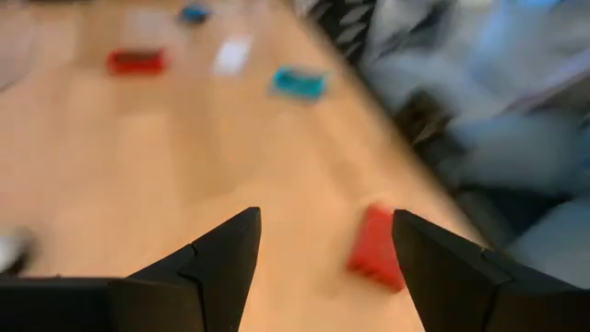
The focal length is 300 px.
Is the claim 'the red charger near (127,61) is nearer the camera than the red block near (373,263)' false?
Yes
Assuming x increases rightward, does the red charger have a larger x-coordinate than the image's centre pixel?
No
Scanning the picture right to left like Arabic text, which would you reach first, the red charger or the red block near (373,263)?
The red block
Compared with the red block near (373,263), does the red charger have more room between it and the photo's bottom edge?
Yes
